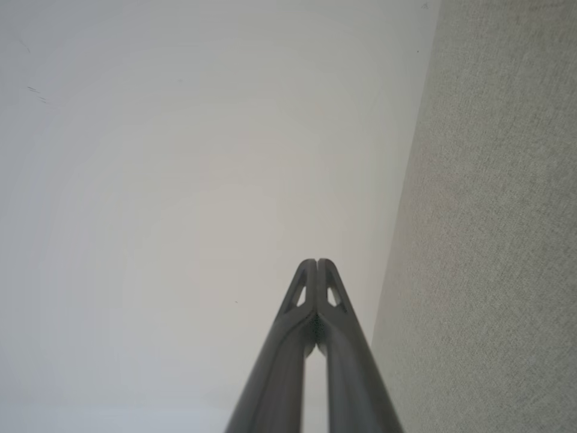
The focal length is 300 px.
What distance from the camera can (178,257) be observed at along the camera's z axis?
26.97 inches

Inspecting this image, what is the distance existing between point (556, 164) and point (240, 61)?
0.50 metres

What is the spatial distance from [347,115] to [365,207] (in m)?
0.19

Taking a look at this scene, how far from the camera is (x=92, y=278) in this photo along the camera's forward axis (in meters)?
0.70

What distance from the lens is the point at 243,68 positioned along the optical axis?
52.5 centimetres

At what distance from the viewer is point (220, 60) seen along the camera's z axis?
51.7 cm

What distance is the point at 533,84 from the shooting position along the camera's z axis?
0.498 ft

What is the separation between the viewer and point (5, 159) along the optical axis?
564 millimetres

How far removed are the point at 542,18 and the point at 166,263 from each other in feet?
2.37

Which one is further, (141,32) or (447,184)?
(141,32)

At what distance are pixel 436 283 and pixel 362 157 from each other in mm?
361

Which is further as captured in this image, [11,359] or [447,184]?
[11,359]

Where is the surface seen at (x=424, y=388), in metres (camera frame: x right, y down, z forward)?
(0.138, 0.175, 0.290)

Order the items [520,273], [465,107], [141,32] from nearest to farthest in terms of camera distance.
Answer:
[520,273]
[465,107]
[141,32]

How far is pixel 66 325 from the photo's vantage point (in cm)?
74.2

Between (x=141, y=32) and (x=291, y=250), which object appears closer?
(x=141, y=32)

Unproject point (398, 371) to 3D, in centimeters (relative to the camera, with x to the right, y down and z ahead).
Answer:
(14.4, 20.3, 37.7)

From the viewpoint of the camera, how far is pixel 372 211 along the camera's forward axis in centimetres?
63.0

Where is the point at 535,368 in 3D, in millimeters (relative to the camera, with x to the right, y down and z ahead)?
(136, 84, 149)

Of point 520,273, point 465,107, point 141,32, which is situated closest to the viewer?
point 520,273

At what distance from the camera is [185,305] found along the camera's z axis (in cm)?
74.0

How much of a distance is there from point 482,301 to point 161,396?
0.93m

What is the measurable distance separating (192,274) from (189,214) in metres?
0.15
